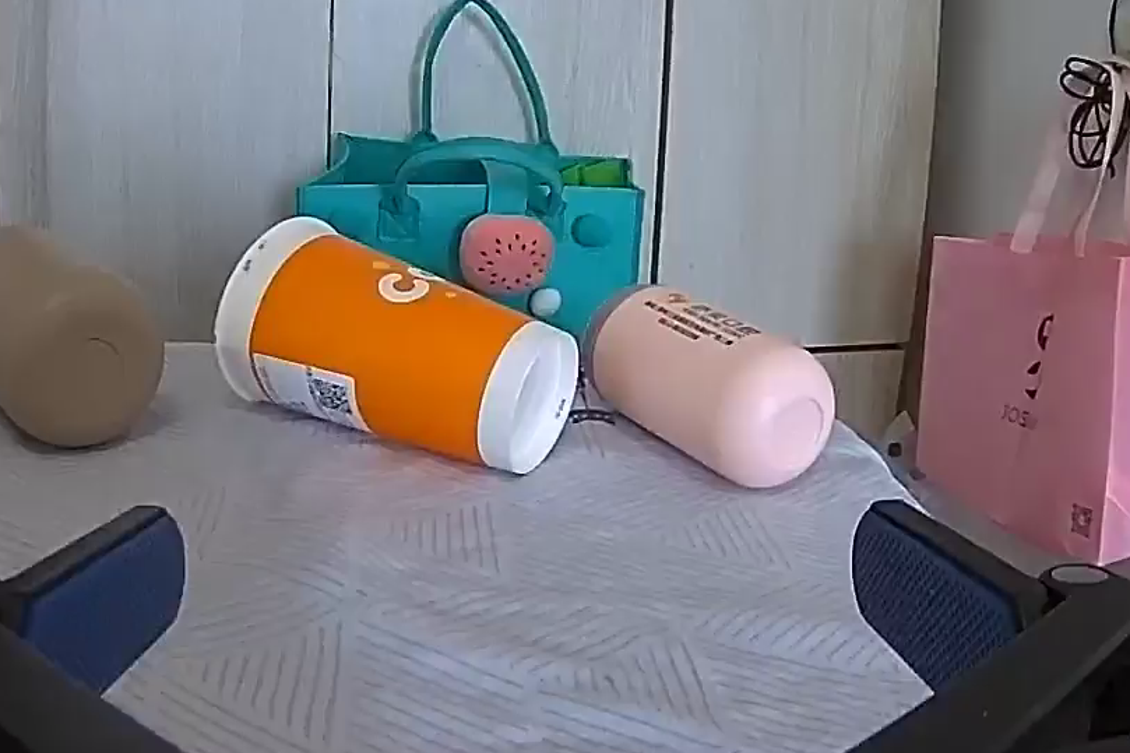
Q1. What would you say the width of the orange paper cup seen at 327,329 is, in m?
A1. About 0.067 m across.

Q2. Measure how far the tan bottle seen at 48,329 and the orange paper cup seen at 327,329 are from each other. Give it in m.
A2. 0.111 m or so.

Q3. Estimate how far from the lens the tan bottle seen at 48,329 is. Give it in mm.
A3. It's 368 mm away.

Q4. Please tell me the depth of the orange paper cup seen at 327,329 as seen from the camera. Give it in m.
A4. The orange paper cup seen at 327,329 sits about 0.409 m away.

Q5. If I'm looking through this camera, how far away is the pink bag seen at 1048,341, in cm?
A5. About 83.9 cm.

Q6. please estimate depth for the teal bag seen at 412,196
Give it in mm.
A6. Roughly 848 mm from the viewpoint.

